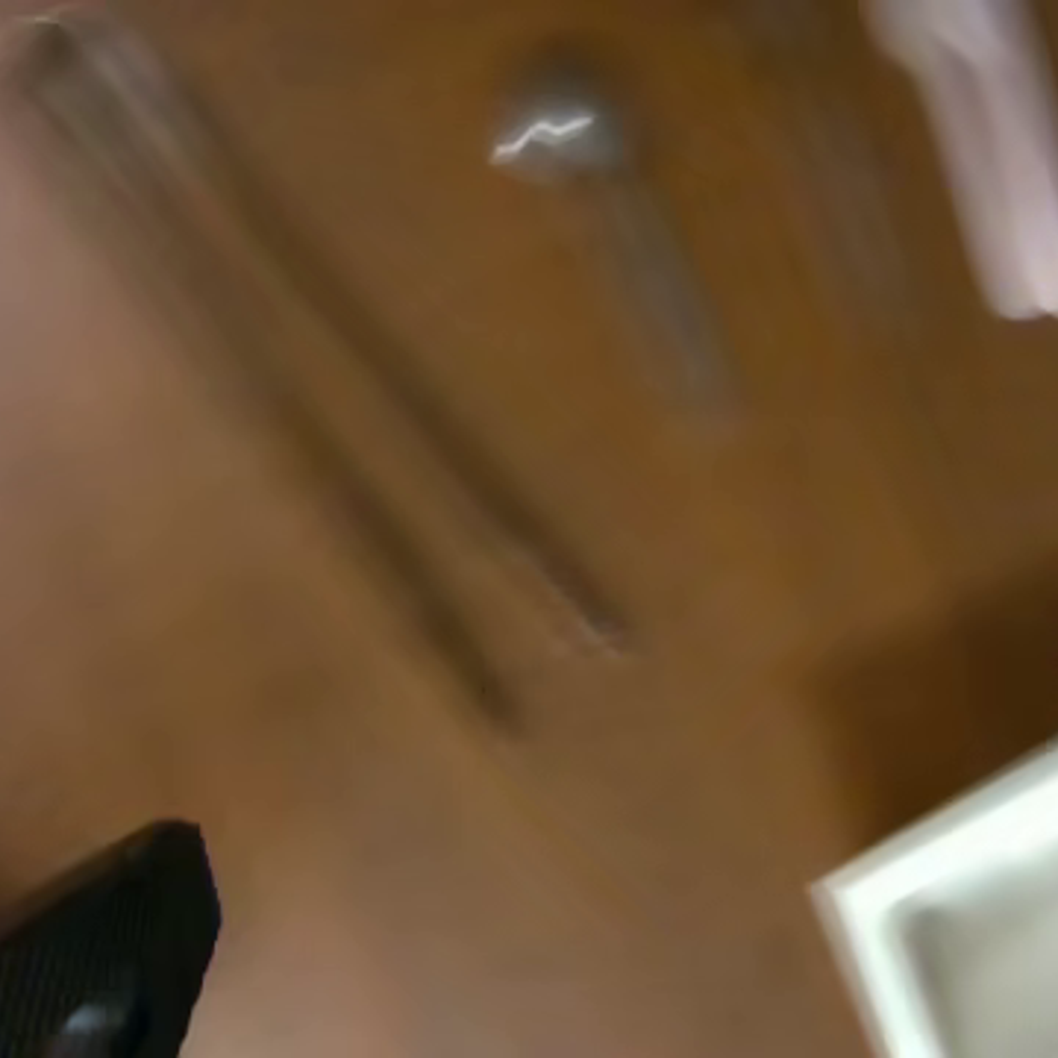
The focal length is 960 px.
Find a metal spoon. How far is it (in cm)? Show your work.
Pixel: (562, 142)
Endpoints: (520, 86), (721, 339)
Span in pixels = √((721 - 520)² + (339 - 86)²) = 323 px
Real span ≈ 9.7 cm
Distance from the camera = focal length × real span / span in pixels = 960 × 9.7 / 323 = 28.8 cm
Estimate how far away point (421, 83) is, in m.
0.277
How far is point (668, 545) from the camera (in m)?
0.299
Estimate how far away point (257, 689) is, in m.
0.267
